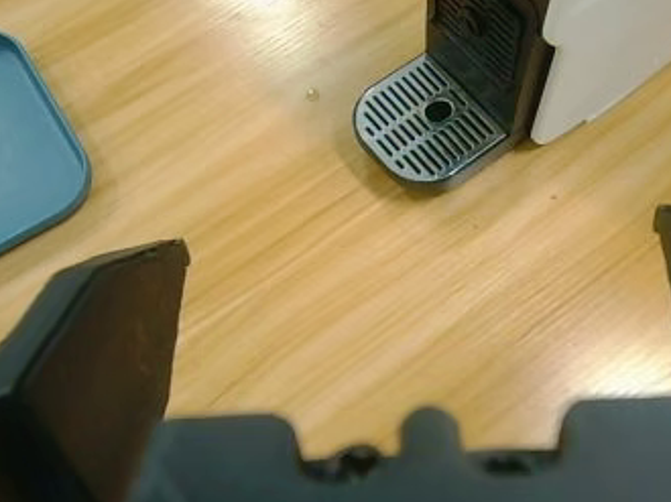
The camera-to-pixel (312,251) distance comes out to 38.4 cm.
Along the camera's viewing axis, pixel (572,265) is 36.0 cm out.
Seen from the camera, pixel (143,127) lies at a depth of 43.4 cm.
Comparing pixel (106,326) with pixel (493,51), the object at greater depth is pixel (493,51).
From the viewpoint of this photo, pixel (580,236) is 36.7 cm away.
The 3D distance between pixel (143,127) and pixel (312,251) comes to 15.0 cm.
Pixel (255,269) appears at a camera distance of 38.3 cm.
